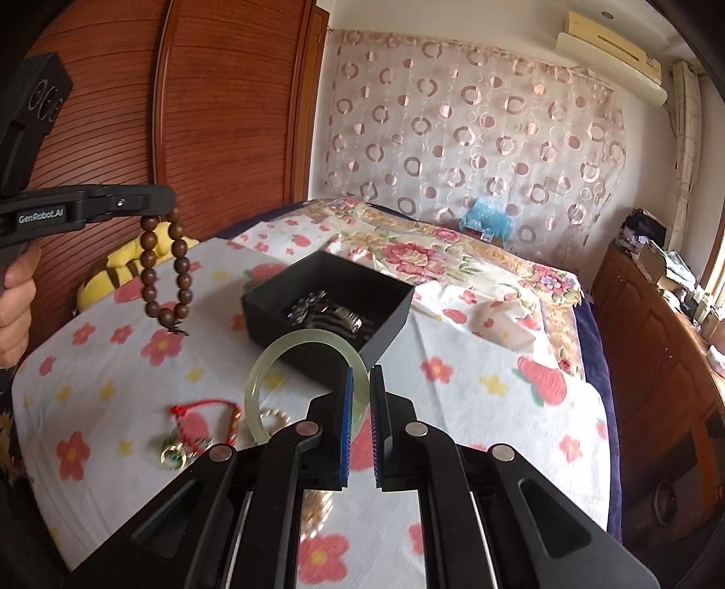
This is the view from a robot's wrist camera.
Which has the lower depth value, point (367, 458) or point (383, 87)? point (367, 458)
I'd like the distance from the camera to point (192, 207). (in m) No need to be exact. 0.85
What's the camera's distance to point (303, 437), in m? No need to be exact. 0.07
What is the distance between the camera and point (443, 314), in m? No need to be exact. 0.81
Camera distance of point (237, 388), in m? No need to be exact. 0.23
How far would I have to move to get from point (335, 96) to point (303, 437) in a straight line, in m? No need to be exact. 2.42
